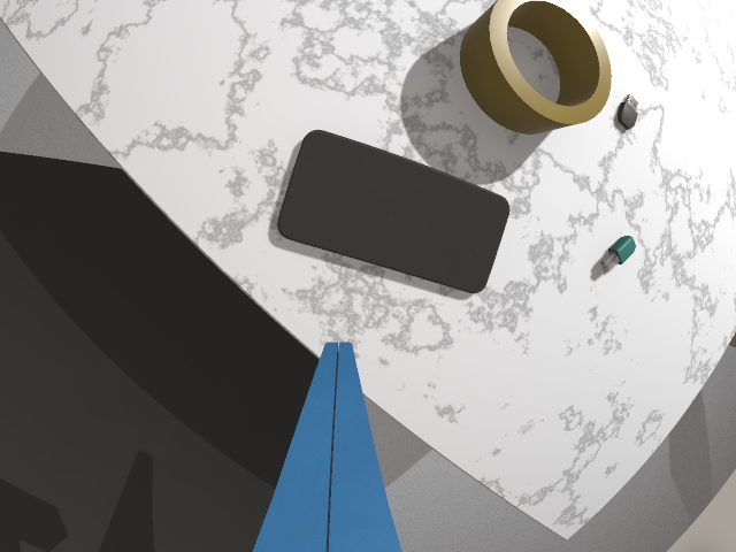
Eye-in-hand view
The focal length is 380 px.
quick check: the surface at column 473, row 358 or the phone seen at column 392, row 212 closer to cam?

phone seen at column 392, row 212

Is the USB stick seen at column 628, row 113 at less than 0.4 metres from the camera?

Yes.

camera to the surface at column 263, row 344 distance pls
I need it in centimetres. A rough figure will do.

91

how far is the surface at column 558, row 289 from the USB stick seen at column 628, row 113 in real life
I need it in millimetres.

169

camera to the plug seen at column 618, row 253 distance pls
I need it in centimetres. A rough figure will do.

26

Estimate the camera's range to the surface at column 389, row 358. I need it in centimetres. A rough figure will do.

26

